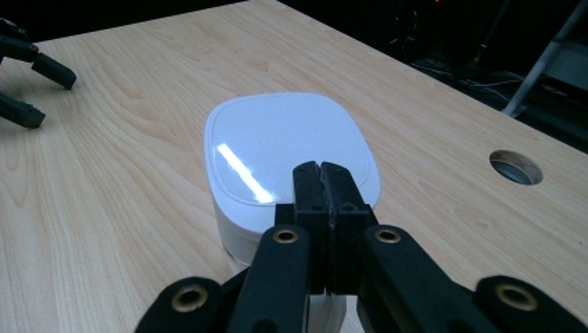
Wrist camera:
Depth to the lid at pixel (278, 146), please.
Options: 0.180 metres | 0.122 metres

0.122 metres

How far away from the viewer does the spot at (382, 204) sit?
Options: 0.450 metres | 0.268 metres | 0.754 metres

0.268 metres

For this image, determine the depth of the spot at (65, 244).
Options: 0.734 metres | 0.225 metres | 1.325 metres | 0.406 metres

0.225 metres

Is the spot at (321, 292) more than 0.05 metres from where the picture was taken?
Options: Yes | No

Yes

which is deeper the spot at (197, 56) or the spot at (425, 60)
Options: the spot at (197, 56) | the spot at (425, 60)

the spot at (425, 60)

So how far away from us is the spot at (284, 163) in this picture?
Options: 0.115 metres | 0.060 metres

0.115 metres

